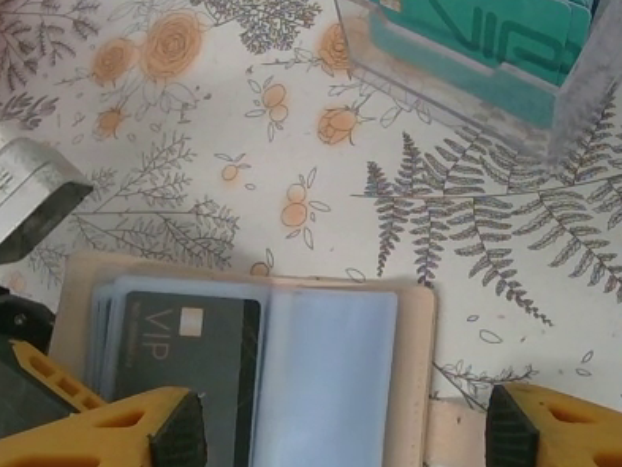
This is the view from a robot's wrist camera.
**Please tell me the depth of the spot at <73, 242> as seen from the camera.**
Depth: 13.3 in.

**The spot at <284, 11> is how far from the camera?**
Close to 12.0 in.

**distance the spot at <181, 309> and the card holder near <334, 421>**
My estimate is 3.2 in.

